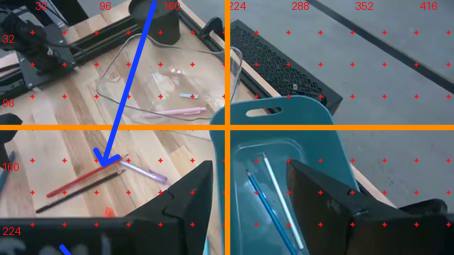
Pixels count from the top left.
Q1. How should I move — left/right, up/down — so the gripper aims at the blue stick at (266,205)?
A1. 5.6 cm right; 20.9 cm down

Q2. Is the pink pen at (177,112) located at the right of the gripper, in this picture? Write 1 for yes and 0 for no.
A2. 0

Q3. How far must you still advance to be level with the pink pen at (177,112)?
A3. 39.3 cm

